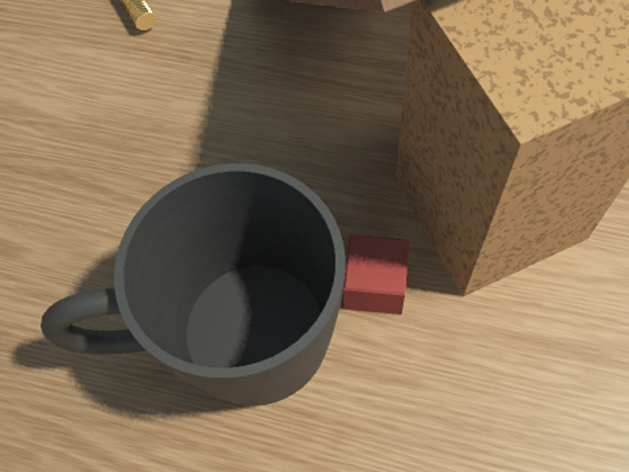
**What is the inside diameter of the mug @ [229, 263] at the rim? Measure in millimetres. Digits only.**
75

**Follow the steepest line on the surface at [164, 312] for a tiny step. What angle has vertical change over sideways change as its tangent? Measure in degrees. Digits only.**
84

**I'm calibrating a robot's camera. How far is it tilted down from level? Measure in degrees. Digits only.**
65

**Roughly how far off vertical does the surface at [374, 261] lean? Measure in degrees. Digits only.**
90

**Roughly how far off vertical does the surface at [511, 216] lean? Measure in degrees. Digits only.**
0

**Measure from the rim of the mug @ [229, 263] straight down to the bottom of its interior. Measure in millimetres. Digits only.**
74

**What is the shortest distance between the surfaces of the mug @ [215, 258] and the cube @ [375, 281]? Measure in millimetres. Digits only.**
5

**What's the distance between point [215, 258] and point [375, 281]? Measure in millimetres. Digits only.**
71

